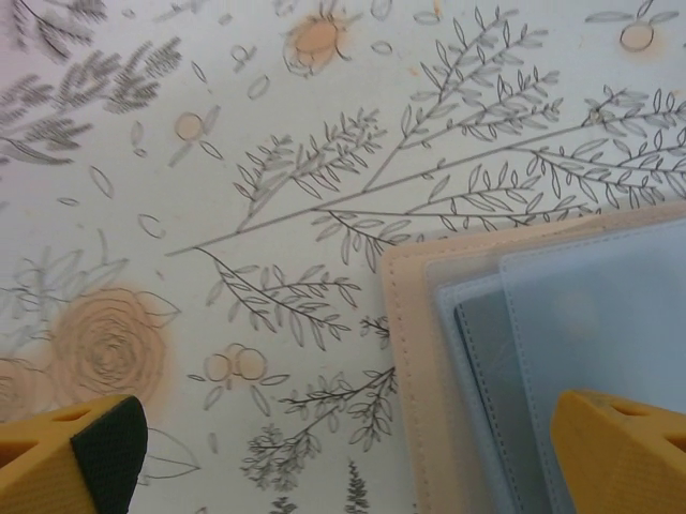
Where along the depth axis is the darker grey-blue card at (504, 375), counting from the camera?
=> Looks like 10.9 centimetres.
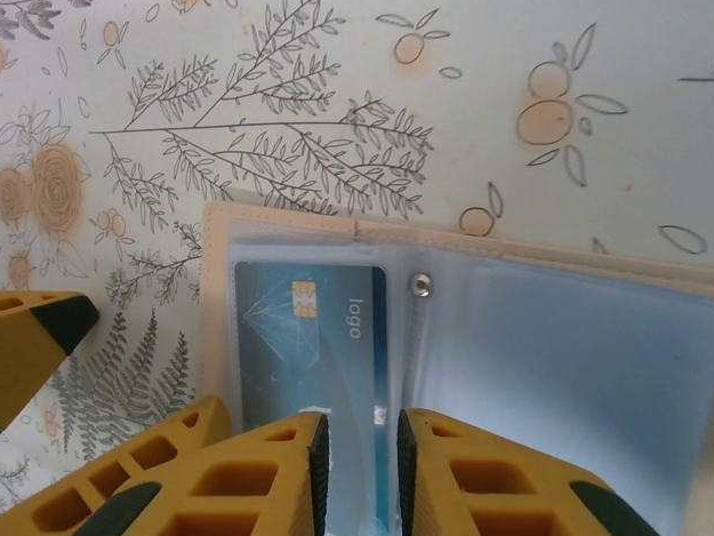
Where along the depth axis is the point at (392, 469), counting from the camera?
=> Looks like 13.0 centimetres.
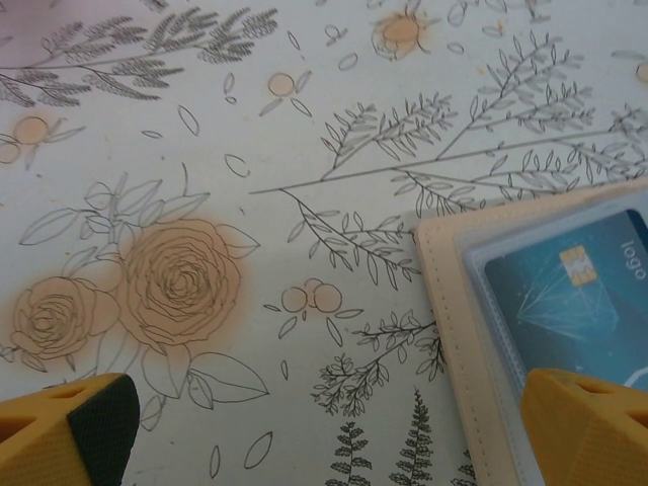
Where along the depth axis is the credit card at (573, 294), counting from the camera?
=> Looks like 11.7 centimetres.
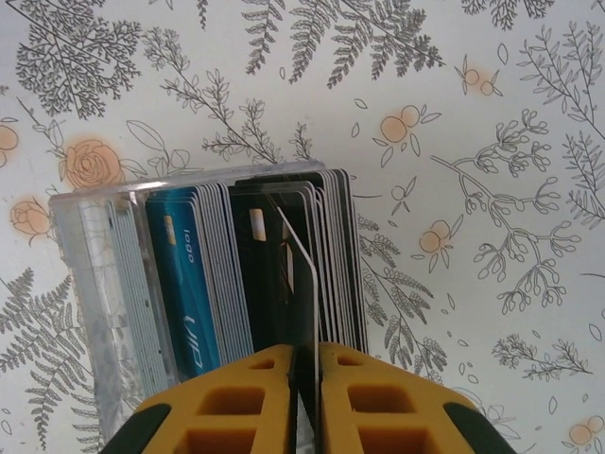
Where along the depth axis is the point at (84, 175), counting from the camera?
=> Looks like 17.7 centimetres.
